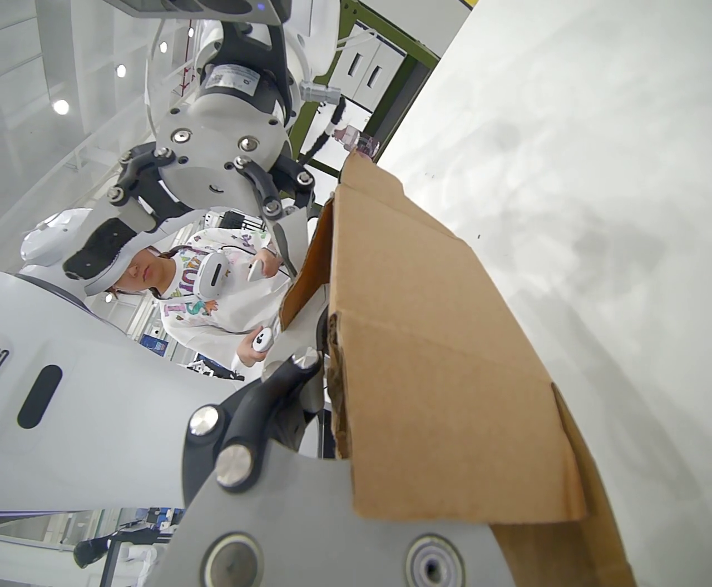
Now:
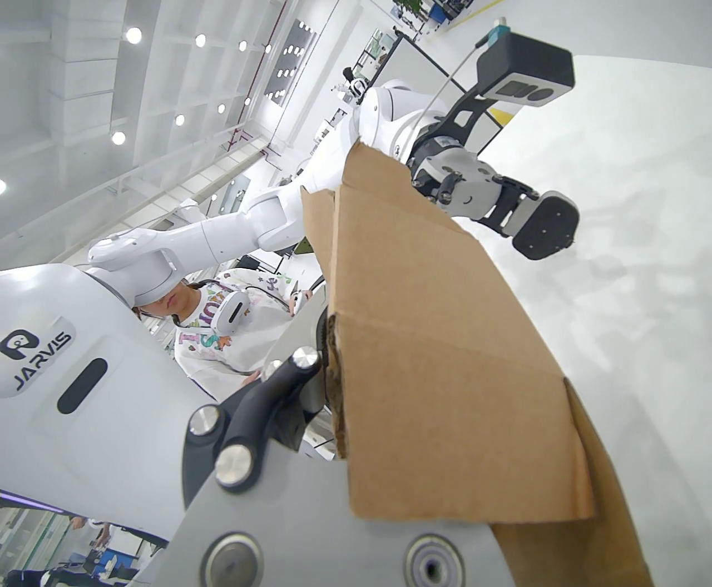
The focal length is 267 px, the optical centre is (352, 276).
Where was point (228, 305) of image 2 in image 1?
[206, 268]
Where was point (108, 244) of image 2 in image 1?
[38, 235]
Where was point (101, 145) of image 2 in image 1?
[46, 119]
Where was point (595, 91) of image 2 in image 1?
out of view
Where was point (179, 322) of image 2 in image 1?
[159, 295]
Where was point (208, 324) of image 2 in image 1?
[190, 292]
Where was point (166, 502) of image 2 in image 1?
[168, 481]
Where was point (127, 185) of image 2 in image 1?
[85, 157]
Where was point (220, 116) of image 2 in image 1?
[164, 56]
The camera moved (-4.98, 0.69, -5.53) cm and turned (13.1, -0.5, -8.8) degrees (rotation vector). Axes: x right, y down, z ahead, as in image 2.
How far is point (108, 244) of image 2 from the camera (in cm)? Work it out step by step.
Same point in image 1: (38, 235)
Lens distortion: too large to triangulate
Depth by eye ~ 44.2 cm
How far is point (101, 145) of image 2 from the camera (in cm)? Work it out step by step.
Same point in image 1: (46, 119)
Lens distortion: too large to triangulate
Depth by eye ~ 390.9 cm
